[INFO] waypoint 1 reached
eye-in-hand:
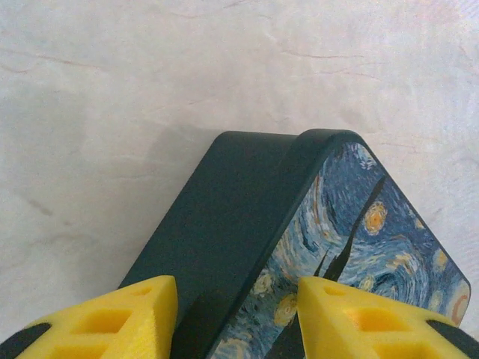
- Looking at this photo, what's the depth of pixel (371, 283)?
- 0.107 m.
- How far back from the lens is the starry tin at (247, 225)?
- 0.091 m.
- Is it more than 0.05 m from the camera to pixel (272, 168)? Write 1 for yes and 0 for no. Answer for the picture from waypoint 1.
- 1
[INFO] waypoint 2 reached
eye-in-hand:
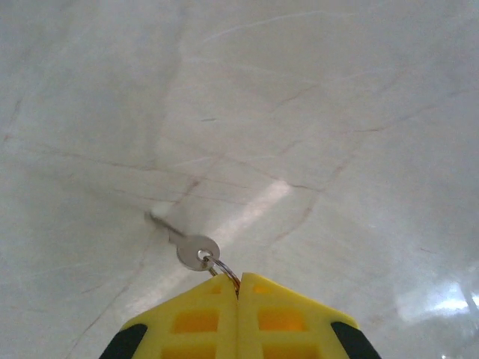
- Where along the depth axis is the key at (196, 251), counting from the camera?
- 0.114 m.
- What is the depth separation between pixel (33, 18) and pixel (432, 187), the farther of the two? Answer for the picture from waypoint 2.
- 0.082 m.
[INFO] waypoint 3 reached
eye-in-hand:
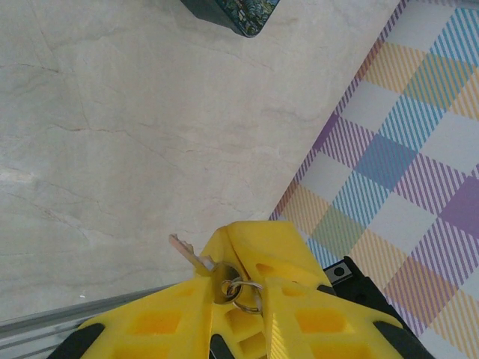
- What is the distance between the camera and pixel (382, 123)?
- 0.603 m.
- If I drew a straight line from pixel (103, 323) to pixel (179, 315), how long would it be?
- 0.017 m.
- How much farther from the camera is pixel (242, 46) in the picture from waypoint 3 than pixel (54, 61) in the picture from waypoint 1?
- 0.236 m.
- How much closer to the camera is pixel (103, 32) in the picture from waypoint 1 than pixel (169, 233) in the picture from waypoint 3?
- 0.321 m.
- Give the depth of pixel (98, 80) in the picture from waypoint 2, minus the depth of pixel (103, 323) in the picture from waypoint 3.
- 0.024 m.
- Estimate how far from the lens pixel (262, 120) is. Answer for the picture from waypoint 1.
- 0.167 m.
